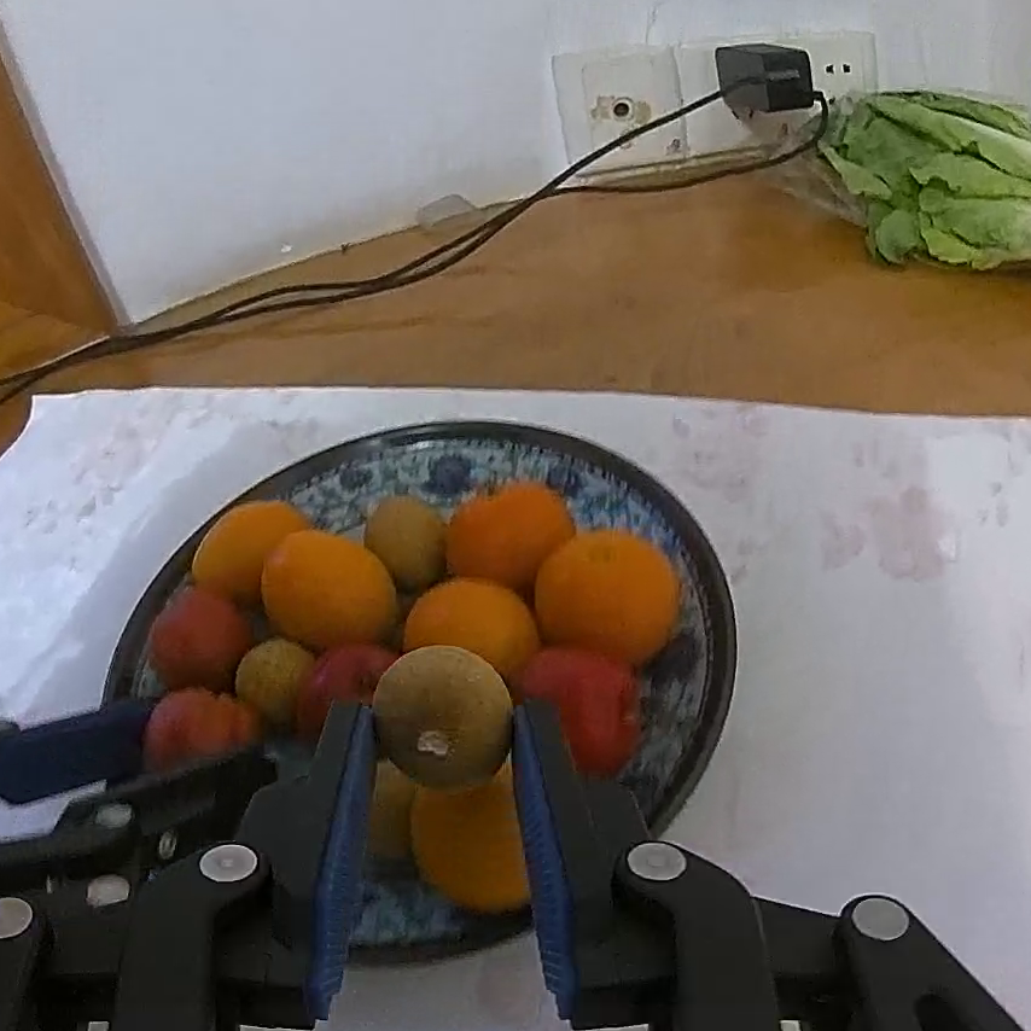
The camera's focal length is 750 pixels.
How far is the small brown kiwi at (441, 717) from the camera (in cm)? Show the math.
Real size ≈ 2.3 cm
Edge pixels: (431, 787), (451, 648)
Size in pixels = sqrt((451 - 431)^2 + (787 - 648)^2) = 140 px
Distance from the camera = focal length * real size / size in pixels = 750 * 2.3 / 140 = 12.3 cm
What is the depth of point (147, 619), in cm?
22.0
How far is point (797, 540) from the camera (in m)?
0.207
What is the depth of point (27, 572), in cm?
28.2
